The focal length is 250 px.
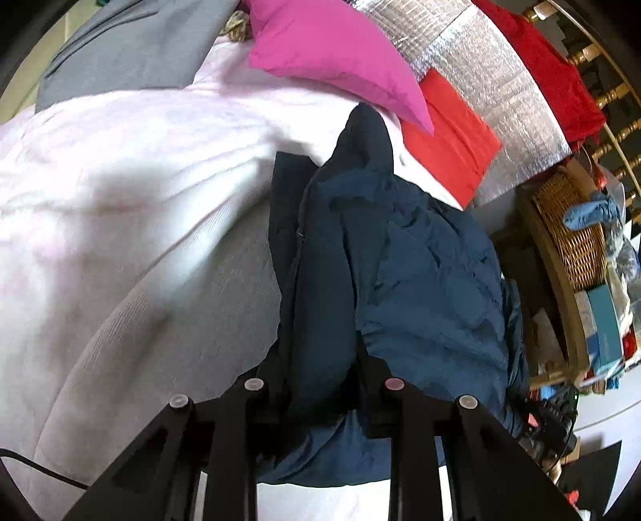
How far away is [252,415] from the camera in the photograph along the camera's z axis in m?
0.06

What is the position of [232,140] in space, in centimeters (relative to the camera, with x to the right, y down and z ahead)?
(-9.6, -14.4, 22.8)

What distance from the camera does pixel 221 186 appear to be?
19.0cm

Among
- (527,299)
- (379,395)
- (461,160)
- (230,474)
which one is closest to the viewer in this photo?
(230,474)

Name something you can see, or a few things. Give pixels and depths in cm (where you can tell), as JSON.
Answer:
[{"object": "pale pink bedspread", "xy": [119, 168]}, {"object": "navy jacket", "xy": [400, 280], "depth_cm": 19.4}, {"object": "wicker basket", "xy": [573, 240]}, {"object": "silver foil panel", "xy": [492, 83]}]

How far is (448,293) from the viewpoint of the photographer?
22.0 cm

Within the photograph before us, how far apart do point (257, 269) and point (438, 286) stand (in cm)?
16.4

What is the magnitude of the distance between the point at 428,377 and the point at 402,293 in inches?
2.92

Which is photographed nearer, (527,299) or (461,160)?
(461,160)

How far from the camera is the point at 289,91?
322 mm

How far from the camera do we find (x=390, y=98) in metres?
0.33

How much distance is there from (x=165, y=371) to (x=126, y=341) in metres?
0.03

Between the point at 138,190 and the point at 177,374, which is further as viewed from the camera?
the point at 138,190

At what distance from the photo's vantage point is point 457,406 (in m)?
0.06

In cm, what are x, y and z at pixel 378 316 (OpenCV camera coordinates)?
(4.2, 3.2, 17.0)

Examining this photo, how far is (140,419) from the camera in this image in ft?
0.32

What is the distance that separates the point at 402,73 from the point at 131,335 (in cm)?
50.8

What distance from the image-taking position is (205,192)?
17.9cm
